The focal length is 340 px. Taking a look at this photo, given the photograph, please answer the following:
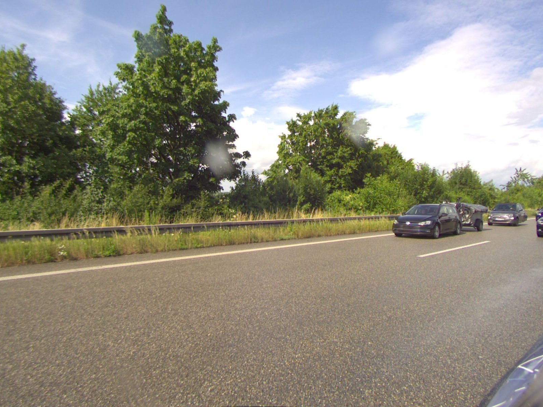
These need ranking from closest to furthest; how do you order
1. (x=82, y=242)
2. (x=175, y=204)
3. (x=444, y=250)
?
(x=82, y=242) → (x=444, y=250) → (x=175, y=204)

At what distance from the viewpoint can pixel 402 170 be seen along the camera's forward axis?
117 feet

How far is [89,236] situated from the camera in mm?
9017

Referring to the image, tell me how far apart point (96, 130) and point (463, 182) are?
38.2m

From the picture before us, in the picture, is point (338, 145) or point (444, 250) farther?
point (338, 145)

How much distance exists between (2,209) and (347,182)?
77.2 ft

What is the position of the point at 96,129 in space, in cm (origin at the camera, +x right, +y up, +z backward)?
(-632, 258, -1191)

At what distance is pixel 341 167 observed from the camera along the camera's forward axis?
34210mm

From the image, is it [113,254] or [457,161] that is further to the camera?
[457,161]

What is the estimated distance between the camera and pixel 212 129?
1373 centimetres

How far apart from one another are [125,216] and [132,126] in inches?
129

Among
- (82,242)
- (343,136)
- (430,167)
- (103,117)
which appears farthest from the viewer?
(430,167)

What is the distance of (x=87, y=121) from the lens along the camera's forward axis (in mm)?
20349

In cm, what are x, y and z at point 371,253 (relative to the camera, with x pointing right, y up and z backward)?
(280, -134, -963)

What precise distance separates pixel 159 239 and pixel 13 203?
510 centimetres

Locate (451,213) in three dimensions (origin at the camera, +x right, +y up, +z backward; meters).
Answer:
(7.65, -0.39, -14.68)

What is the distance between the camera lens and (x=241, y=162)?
54.2 ft

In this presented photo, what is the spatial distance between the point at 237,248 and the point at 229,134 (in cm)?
636

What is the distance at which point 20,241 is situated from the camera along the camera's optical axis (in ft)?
25.7

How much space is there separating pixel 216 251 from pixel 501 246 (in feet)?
30.6

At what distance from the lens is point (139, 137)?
15365 millimetres

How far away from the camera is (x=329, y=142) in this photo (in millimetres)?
28500
